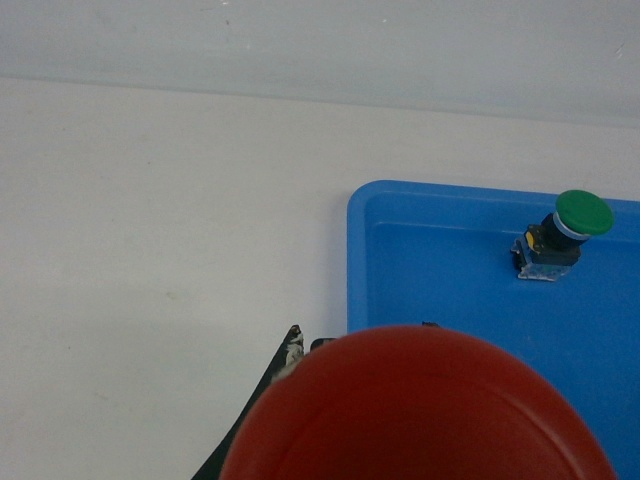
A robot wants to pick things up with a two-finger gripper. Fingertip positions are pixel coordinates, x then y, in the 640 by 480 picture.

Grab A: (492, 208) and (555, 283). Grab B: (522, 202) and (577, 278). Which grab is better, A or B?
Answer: B

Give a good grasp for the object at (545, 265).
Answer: [[516, 211], [606, 270]]

